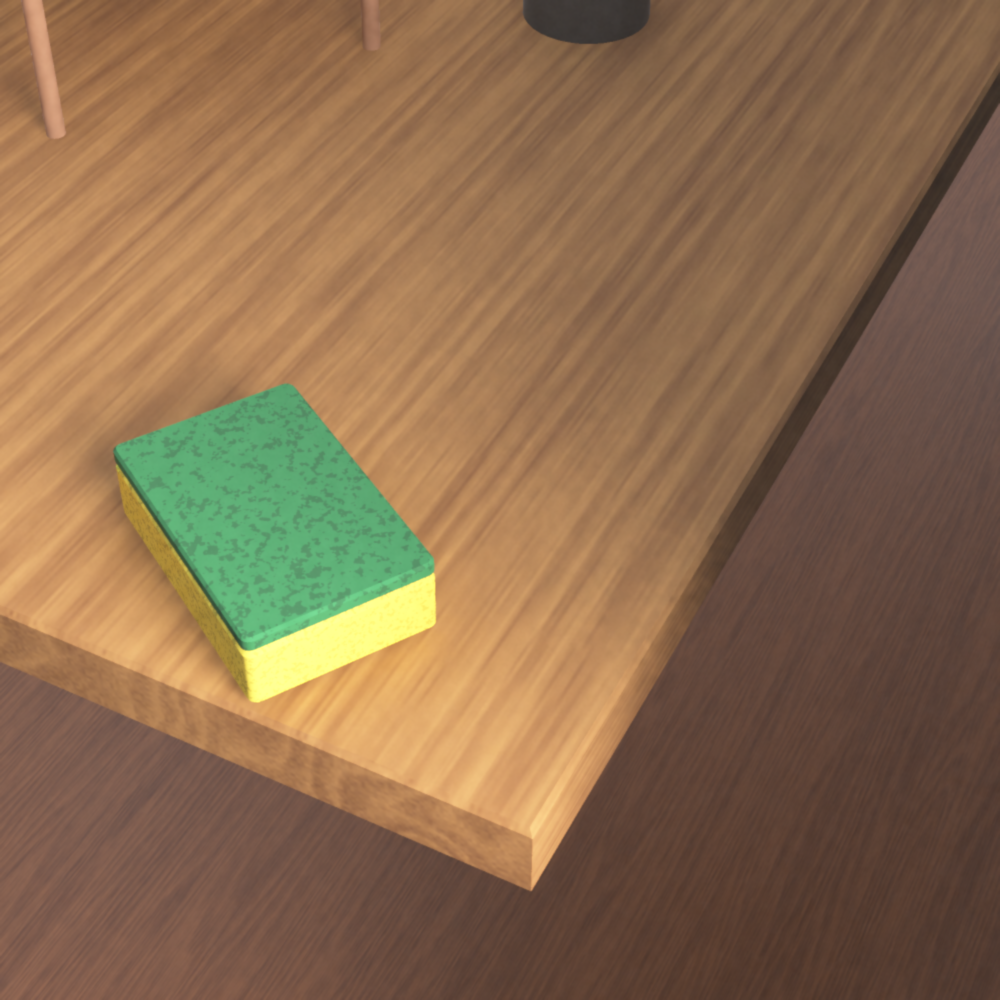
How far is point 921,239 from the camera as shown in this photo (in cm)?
213.1

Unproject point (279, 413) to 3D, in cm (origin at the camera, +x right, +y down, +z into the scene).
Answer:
(-7.4, -2.9, 61.7)

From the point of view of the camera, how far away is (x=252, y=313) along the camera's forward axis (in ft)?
2.313

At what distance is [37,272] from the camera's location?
72.3 cm

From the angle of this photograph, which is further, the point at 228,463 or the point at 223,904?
the point at 223,904

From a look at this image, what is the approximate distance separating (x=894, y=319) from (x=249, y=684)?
157.1cm

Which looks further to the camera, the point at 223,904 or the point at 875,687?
the point at 875,687

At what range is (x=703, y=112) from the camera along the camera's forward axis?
0.810 m

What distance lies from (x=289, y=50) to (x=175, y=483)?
0.324 metres

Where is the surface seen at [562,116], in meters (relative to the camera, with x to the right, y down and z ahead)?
(0.027, -0.167, 0.807)

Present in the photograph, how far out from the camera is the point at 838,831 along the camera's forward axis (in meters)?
1.527

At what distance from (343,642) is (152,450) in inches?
3.77

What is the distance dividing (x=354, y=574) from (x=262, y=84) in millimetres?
340

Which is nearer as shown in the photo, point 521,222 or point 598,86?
point 521,222

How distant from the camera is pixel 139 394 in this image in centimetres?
67.0

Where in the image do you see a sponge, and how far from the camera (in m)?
[275, 540], 0.574 m

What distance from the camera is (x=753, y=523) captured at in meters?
1.790

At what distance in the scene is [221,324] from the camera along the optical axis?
2.297 feet
